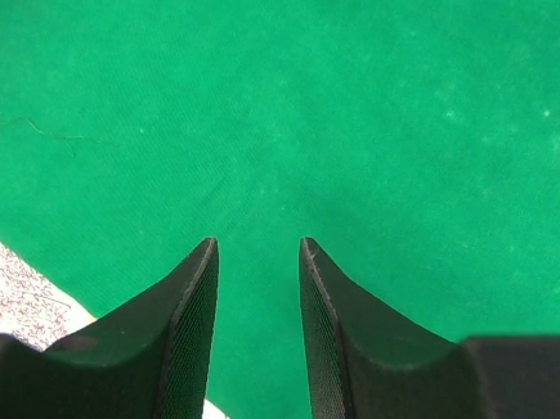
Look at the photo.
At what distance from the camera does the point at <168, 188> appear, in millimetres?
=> 248
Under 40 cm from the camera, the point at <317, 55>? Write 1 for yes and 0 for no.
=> 1
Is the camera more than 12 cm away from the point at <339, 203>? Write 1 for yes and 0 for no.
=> 1
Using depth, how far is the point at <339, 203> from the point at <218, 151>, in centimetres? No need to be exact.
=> 6
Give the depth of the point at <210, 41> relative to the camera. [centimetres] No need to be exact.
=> 25
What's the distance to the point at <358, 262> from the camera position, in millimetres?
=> 220
